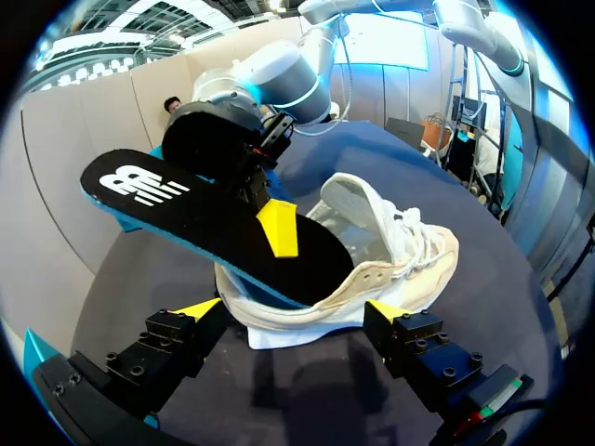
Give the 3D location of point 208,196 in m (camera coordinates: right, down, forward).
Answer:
(-0.059, -0.021, 0.124)

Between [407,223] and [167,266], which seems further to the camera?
[167,266]

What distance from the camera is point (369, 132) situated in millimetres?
717

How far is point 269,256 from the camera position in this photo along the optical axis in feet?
0.412

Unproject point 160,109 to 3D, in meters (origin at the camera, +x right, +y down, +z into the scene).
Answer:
(-1.641, -1.443, 1.637)

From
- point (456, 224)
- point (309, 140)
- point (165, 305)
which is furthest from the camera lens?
point (309, 140)

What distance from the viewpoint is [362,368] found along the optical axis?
6.13 inches

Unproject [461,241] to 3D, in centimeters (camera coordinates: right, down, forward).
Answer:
(28.5, 2.3, 24.8)

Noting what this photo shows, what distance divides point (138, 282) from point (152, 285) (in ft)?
0.144

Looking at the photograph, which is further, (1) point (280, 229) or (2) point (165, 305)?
(2) point (165, 305)

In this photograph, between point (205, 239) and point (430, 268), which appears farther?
point (430, 268)

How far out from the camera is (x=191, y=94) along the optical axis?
1853 mm

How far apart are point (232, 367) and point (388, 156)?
0.612 metres

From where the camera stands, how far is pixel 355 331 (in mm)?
189

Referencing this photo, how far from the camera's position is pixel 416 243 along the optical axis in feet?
0.507

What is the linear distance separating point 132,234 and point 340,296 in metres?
0.549

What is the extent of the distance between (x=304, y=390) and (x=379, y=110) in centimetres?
236.7

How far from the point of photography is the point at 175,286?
0.265 metres

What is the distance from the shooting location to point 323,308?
13.3 centimetres

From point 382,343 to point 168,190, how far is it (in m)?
0.144

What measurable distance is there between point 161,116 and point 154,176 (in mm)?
2597

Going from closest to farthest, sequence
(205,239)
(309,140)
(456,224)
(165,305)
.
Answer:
(205,239), (165,305), (456,224), (309,140)

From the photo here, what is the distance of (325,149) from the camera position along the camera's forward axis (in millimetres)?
600
